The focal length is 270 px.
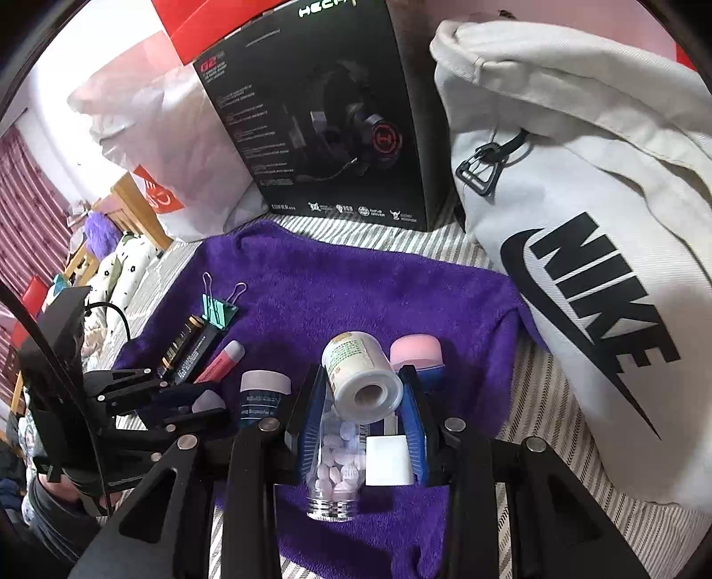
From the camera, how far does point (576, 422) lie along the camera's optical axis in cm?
12.8

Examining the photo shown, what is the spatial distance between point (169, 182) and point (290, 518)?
340mm

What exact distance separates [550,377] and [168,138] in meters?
0.410

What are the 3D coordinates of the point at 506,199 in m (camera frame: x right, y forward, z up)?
(0.089, 0.143, 0.064)

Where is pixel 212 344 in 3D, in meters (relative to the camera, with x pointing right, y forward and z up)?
(-0.139, 0.226, -0.038)

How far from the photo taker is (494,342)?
0.147m

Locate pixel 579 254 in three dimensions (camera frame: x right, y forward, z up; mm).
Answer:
(102, 98, 23)

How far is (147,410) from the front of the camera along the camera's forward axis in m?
0.164

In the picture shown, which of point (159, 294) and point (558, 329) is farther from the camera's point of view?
point (159, 294)

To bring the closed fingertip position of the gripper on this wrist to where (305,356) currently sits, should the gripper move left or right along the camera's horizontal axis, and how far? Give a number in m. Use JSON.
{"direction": "left", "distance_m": 0.045}

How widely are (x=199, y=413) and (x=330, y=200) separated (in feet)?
0.762

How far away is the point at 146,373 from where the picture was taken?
0.180 meters

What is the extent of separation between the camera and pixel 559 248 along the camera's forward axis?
0.109 m

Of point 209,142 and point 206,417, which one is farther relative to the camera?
point 209,142

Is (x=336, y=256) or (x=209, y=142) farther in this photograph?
(x=209, y=142)

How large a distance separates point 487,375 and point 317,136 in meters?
0.226

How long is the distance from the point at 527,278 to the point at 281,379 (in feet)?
0.543

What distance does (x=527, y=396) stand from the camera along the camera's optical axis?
0.493ft

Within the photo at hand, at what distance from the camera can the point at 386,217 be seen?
0.260 meters

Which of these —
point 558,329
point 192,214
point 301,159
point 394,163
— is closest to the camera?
point 558,329

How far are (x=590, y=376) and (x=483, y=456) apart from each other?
0.095 metres

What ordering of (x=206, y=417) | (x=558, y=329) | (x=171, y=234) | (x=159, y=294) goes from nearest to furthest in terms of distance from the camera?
(x=558, y=329) → (x=206, y=417) → (x=159, y=294) → (x=171, y=234)

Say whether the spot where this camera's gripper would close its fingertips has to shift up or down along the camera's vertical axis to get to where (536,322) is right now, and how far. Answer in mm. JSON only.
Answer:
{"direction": "up", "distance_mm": 25}

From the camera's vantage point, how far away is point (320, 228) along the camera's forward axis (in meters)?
0.297

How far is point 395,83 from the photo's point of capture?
141 mm

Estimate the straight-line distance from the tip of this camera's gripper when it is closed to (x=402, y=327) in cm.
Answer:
7.3

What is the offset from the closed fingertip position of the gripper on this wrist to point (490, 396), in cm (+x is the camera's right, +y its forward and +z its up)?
(6.8, 0.1, -1.4)
